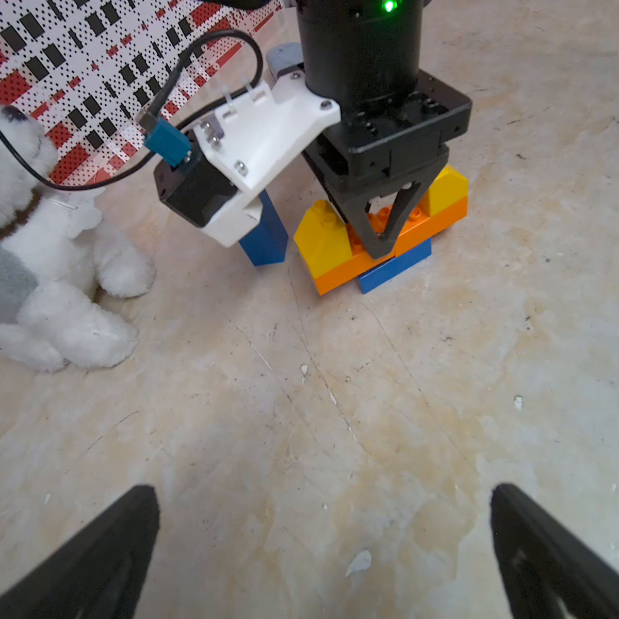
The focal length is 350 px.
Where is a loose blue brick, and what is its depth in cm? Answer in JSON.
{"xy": [264, 235], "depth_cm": 30.6}
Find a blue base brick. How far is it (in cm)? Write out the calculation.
Pixel: (395, 264)
Edges: (360, 286), (431, 244)
Apparent span = sqrt((431 - 360)^2 + (286 - 244)^2) = 82 px
True span: about 6.4 cm
Distance = focal length * true span / apparent span = 350 * 6.4 / 82 = 27.3 cm
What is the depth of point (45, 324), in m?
0.287
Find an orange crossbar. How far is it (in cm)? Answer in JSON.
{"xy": [354, 261], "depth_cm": 25.1}
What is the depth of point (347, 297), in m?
0.284
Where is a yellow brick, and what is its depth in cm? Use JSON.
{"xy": [321, 235], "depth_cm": 23.9}
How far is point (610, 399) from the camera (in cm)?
19.5
